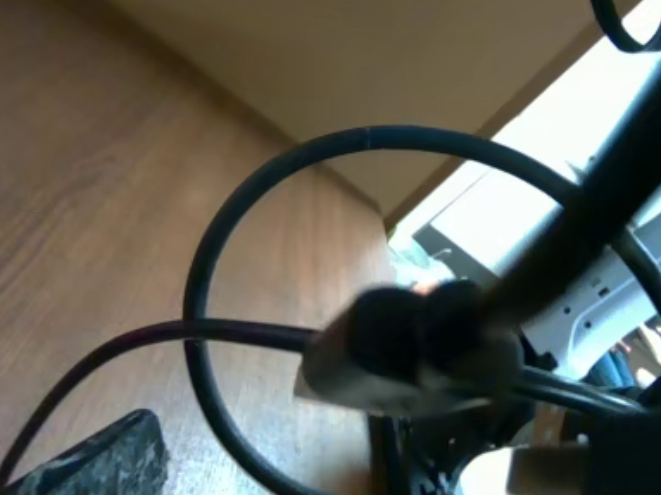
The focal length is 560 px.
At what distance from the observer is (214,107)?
800 mm

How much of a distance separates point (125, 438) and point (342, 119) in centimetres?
84.6

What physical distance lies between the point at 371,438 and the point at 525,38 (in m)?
0.620

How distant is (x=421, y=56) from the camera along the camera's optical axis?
827 millimetres

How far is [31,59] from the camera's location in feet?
1.886

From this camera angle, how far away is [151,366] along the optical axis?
15.68 inches

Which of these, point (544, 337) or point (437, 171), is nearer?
point (544, 337)

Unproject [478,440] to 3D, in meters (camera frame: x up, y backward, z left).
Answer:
(-0.161, -0.455, -0.124)

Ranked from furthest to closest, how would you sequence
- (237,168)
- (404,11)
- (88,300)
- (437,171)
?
(437,171) > (404,11) > (237,168) > (88,300)

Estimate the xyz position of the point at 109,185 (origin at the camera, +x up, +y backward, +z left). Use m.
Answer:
(0.055, -0.513, 0.193)

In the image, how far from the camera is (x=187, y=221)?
1.818 feet

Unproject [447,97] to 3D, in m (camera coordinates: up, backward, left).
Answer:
(0.234, -0.860, -0.184)

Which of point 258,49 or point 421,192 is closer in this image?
point 258,49

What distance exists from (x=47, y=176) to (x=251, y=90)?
464 mm

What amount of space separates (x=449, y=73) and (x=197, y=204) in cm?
46.1

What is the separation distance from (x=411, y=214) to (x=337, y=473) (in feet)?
1.934

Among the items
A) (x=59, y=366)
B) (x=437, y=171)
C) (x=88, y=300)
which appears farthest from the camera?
(x=437, y=171)

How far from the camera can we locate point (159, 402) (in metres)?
0.382

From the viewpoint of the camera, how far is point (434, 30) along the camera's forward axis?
0.805m

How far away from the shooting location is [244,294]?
532mm

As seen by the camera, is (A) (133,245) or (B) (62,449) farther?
(A) (133,245)

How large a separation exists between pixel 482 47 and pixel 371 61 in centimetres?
16.6

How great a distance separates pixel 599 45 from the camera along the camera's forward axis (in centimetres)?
79.6
